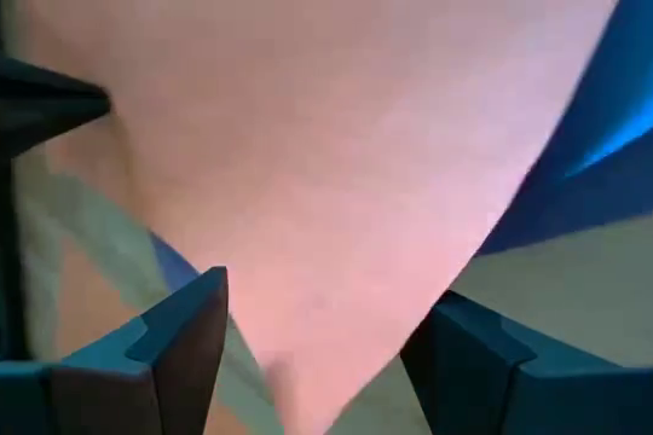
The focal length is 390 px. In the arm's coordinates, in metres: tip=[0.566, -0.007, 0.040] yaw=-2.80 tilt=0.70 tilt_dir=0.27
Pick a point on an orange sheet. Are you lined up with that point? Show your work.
Orange sheet: pixel (331, 127)
Where the gripper would land if it went straight down: (377, 245)
Error right in the picture ≈ -0.022 m
Error up in the picture ≈ 0.039 m
Picture right, in the arm's axes = (cos(yaw), sin(yaw)) = (cos(-2.80), sin(-2.80)) = (-0.942, -0.335)
Picture up, in the arm's axes = (-sin(yaw), cos(yaw)) = (0.335, -0.942)
Move = error right * picture right + error up * picture up = -0.022 * (-0.942, -0.335) + 0.039 * (0.335, -0.942) = (0.034, -0.029) m
Target = tip + move = (0.566, -0.007) + (0.034, -0.029) = (0.600, -0.036) m
Length of the move = sqrt(0.034^2 + (-0.029)^2) = 0.045 m
Lined up (within 0.02 m)? 0.045 >= 0.02, so no
